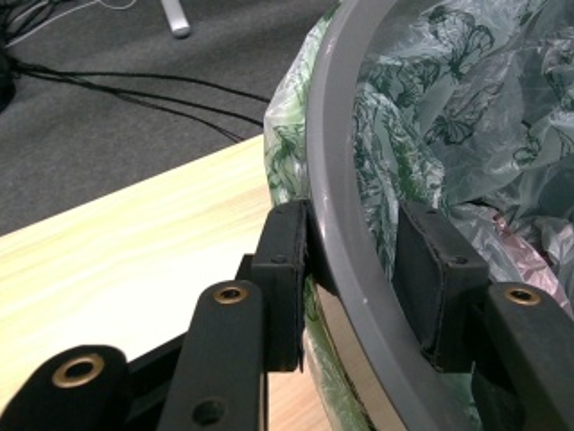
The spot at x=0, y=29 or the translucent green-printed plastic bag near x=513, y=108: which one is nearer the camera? translucent green-printed plastic bag near x=513, y=108
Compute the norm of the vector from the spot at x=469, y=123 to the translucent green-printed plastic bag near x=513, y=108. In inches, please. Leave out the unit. 1.0
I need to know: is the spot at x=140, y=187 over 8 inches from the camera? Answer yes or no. Yes.
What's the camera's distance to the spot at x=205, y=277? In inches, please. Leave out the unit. 15.2
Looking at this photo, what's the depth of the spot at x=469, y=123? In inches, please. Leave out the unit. 8.1
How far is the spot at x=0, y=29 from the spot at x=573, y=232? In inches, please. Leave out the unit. 79.3
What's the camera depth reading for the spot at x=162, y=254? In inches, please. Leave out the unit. 15.8
